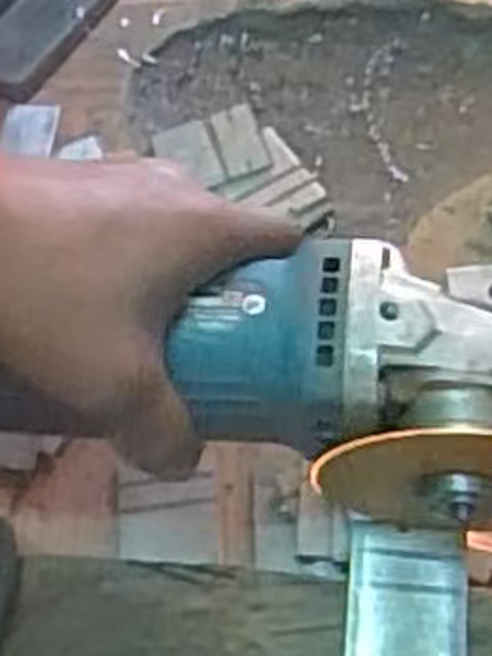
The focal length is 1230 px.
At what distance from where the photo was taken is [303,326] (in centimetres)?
38.5

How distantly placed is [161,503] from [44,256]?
16.0cm

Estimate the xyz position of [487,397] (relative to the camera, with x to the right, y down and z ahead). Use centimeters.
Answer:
(7.4, 2.1, 38.0)

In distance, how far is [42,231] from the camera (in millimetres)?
364

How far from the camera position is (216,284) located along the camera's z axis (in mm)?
397

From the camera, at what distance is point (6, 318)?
0.360m

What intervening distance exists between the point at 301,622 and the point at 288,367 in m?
0.096

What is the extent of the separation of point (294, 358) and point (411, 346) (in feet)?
0.119

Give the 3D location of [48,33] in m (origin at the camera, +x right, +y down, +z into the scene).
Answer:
(-0.096, -0.144, 0.601)

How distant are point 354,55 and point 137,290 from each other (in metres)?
0.282

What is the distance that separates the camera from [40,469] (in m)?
0.508

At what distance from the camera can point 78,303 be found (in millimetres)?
363

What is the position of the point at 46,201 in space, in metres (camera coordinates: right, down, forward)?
(-0.059, -0.038, 0.370)

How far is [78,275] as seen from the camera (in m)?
0.365

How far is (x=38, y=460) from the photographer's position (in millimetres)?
509

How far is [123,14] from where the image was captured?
619 millimetres

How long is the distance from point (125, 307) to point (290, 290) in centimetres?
5.6
